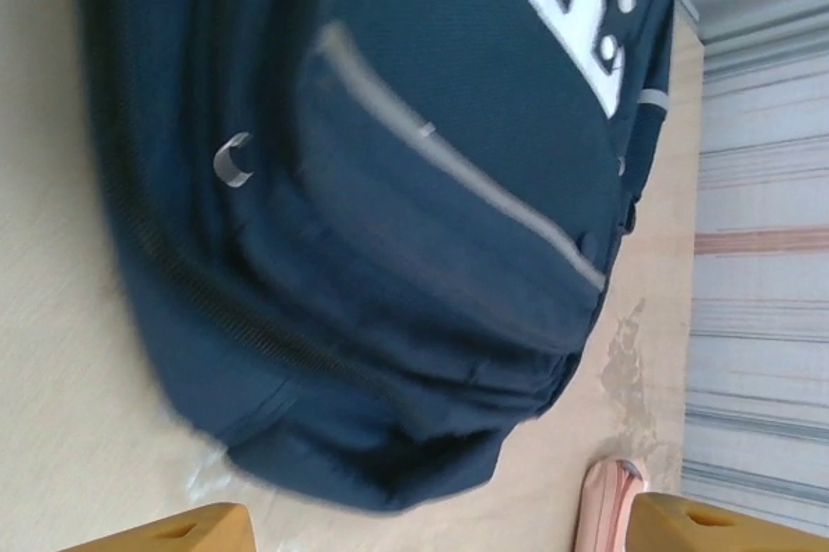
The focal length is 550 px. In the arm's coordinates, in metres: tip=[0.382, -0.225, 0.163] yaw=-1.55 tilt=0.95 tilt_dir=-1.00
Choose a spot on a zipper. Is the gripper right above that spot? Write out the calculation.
Zipper: at (362, 82)
Spot straight below the gripper: (118, 416)
Offset right in the picture ≈ 0.050 m
Offset up in the picture ≈ 0.113 m
Picture right, in the arm's axes = (cos(yaw), sin(yaw)) = (cos(-1.55), sin(-1.55)) = (0.021, -1.000)
Picture up, in the arm's axes = (-sin(yaw), cos(yaw)) = (1.000, 0.021)
Move = offset right · picture right + offset up · picture up = 0.050 · (0.021, -1.000) + 0.113 · (1.000, 0.021) = (0.114, -0.048) m
New position = tip + move = (0.382, -0.225) + (0.114, -0.048) = (0.496, -0.273) m
Length of the move = √(0.114² + (-0.048)²) = 0.124 m
Lined up (within 0.02 m)? 0.124 ≥ 0.02, so no
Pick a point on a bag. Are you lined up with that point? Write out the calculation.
Bag: at (372, 193)
Spot straight below the gripper: (118, 416)
Offset right in the picture ≈ 0.057 m
Offset up in the picture ≈ 0.078 m
Picture right, in the arm's axes = (cos(yaw), sin(yaw)) = (cos(-1.55), sin(-1.55)) = (0.021, -1.000)
Picture up, in the arm's axes = (-sin(yaw), cos(yaw)) = (1.000, 0.021)
Move = offset right · picture right + offset up · picture up = 0.057 · (0.021, -1.000) + 0.078 · (1.000, 0.021) = (0.079, -0.055) m
New position = tip + move = (0.382, -0.225) + (0.079, -0.055) = (0.461, -0.280) m
Length of the move = √(0.079² + (-0.055)²) = 0.096 m
Lined up (within 0.02 m)? 0.096 ≥ 0.02, so no
